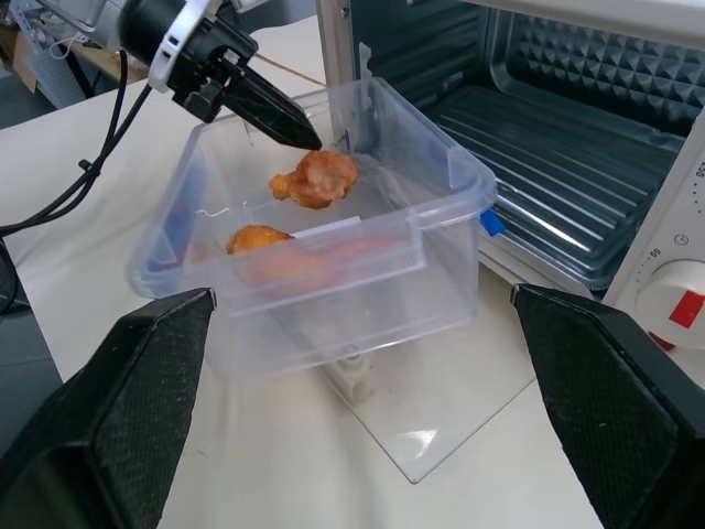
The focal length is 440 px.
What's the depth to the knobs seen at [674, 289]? 19.3 centimetres
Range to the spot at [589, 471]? 7.2 centimetres
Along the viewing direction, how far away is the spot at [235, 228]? 32.1 centimetres
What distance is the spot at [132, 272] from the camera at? 17.7 centimetres
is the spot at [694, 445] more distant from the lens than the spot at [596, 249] no
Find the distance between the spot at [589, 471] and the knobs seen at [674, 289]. 16.3 centimetres
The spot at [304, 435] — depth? 23.7 centimetres
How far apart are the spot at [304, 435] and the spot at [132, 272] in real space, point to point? 12.7 centimetres
